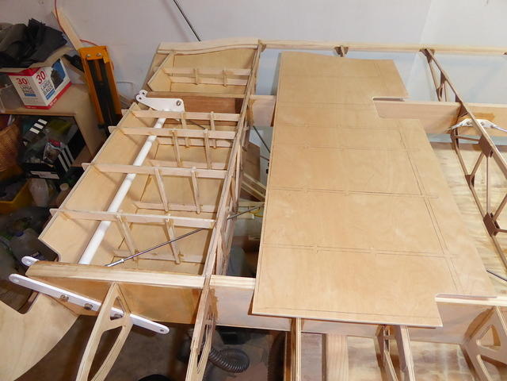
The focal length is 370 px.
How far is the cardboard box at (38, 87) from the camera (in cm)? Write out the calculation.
Edge pixels: (17, 93), (70, 79)
Real size ≈ 28.4 cm
Apparent size = sqrt((70 - 17)^2 + (93 - 79)^2) = 55 px
Distance from the camera = focal length * real size / apparent size = 370 * 28.4 / 55 = 191.1 cm
